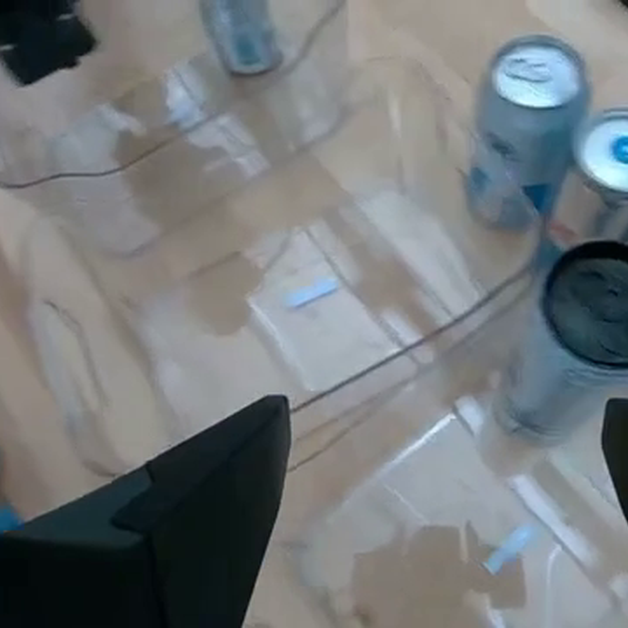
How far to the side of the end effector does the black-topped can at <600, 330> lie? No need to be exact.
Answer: Right: 7 centimeters.
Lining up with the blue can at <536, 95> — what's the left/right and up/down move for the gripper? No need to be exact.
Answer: Right: 7 centimeters, then up: 6 centimeters.
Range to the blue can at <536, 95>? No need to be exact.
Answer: About 31 centimeters.
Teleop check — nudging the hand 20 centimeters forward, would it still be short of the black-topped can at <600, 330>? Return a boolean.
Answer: False
